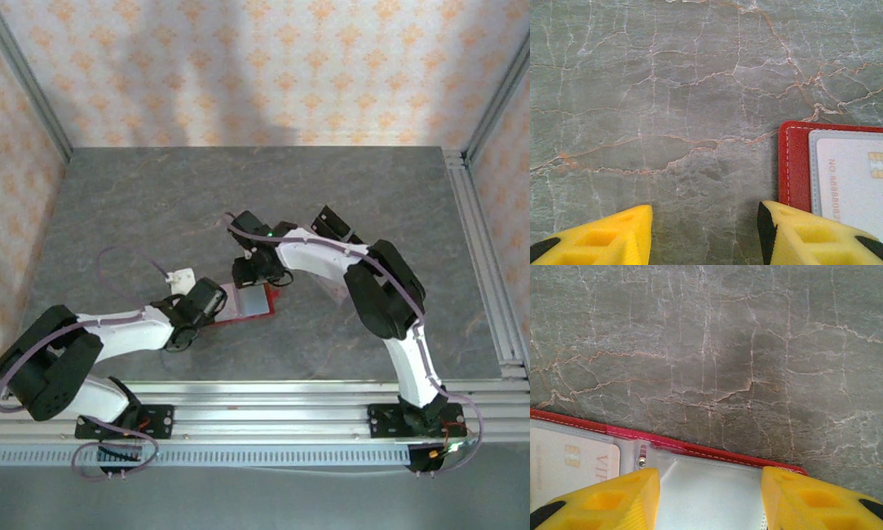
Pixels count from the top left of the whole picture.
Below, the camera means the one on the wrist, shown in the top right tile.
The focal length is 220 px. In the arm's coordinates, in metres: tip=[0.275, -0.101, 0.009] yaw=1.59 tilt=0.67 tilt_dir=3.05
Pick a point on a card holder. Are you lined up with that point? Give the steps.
Card holder: pixel (793, 165)
Spot straight below the gripper: (706, 212)
Offset right in the image ≈ 0.039 m
Offset up in the image ≈ 0.020 m
Image right, in the arm's axes = (cos(yaw), sin(yaw)) = (cos(1.59), sin(1.59)) = (-0.019, 1.000)
Image up, in the arm's axes = (-sin(yaw), cos(yaw)) = (-1.000, -0.019)
Move = offset right · image right + offset up · image up = 0.039 · (-0.019, 1.000) + 0.020 · (-1.000, -0.019) = (-0.021, 0.039) m
Target = tip + move = (0.275, -0.101) + (-0.021, 0.039) = (0.254, -0.062) m
Length of the move = √((-0.021)² + 0.039²) = 0.044 m
Lined up (within 0.02 m)? 0.044 ≥ 0.02, so no
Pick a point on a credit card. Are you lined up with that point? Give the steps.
Credit card: pixel (847, 177)
Spot straight below the gripper: (706, 212)
Offset right in the image ≈ 0.060 m
Offset up in the image ≈ 0.015 m
Image right, in the arm's axes = (cos(yaw), sin(yaw)) = (cos(1.59), sin(1.59)) = (-0.019, 1.000)
Image up, in the arm's axes = (-sin(yaw), cos(yaw)) = (-1.000, -0.019)
Move = offset right · image right + offset up · image up = 0.060 · (-0.019, 1.000) + 0.015 · (-1.000, -0.019) = (-0.016, 0.060) m
Target = tip + move = (0.275, -0.101) + (-0.016, 0.060) = (0.259, -0.041) m
Length of the move = √((-0.016)² + 0.060²) = 0.062 m
Lined up (within 0.02 m)? 0.062 ≥ 0.02, so no
